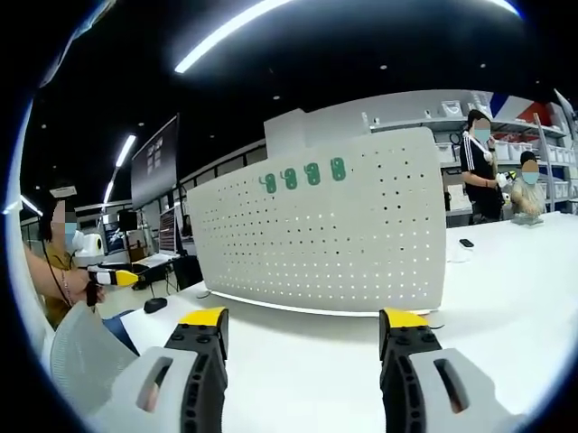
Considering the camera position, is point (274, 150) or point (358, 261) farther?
point (274, 150)

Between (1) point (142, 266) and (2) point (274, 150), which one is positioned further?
(2) point (274, 150)

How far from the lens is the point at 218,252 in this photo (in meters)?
0.543

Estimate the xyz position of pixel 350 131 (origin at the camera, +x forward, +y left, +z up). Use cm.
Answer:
(262.4, -77.3, 139.2)

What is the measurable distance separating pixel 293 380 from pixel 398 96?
3313 millimetres

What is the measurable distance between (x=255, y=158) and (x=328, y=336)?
13.271ft

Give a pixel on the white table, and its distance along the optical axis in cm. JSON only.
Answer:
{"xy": [307, 356], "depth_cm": 27.6}

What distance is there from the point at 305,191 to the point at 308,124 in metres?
2.970

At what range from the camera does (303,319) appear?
15.83 inches

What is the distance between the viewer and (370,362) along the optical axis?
9.09 inches

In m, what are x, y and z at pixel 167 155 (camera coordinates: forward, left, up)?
(0.676, 0.602, 0.302)

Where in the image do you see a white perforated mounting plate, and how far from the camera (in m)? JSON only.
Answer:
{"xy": [325, 239], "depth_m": 0.385}

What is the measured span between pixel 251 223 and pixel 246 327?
0.846 ft

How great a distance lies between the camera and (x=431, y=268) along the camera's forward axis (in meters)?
0.298

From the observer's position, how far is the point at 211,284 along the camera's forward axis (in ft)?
1.950

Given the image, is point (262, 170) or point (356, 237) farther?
point (262, 170)

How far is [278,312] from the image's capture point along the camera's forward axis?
448mm

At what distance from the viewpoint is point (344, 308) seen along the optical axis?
38.9 cm

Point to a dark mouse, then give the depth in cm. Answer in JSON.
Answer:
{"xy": [156, 303], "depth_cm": 46.4}

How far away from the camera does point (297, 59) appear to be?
1678mm
